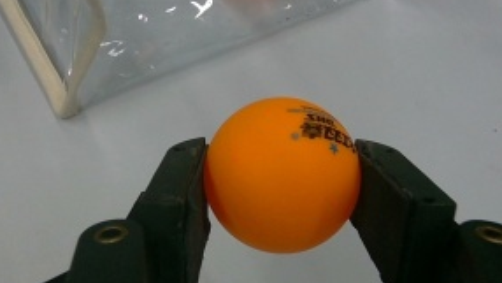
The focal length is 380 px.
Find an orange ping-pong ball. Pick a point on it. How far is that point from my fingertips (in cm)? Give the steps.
Where the fingertips would meet: at (278, 169), depth ≈ 11.2 cm
Orange ping-pong ball: at (281, 171), depth ≈ 7.9 cm
Forward = object depth − fingertip depth = 7.9 − 11.2 = -3.3 cm
Right of the fingertips ≈ -0.2 cm
Down from the fingertips ≈ -0.2 cm
Straight-line distance = √(forward² + right² + down²) = √((-3.3)² + (-0.2)² + (-0.2)²) = 3.3 cm
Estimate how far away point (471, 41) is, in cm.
27.1
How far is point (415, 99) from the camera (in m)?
0.241
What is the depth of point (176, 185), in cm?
7.7
